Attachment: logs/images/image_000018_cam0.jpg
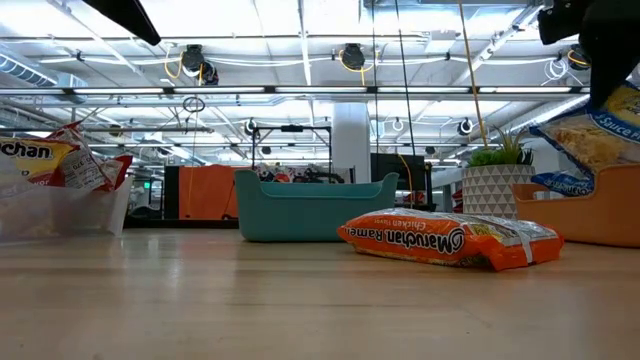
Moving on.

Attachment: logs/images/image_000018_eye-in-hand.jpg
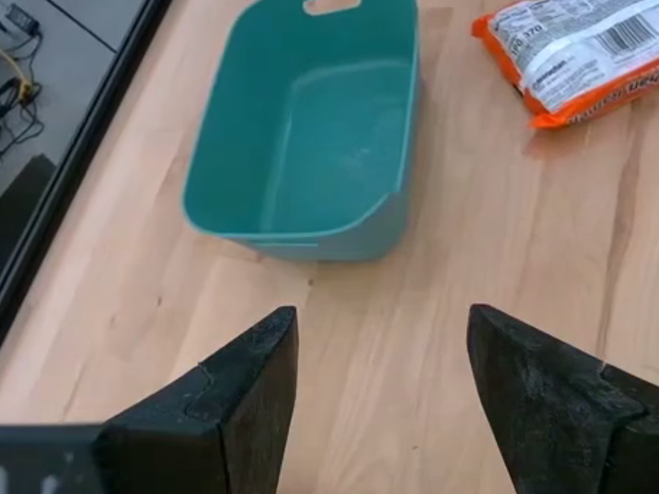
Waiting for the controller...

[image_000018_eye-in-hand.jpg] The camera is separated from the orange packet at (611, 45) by 286 millimeters.
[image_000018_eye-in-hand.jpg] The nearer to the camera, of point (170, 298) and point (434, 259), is point (434, 259).
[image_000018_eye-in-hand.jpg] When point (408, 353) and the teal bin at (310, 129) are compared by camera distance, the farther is the teal bin at (310, 129).
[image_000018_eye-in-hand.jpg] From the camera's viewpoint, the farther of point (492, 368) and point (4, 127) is point (4, 127).
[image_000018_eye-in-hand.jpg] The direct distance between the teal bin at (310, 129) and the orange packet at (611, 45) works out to 224 millimeters.
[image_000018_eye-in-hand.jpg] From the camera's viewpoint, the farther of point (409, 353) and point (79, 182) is point (79, 182).
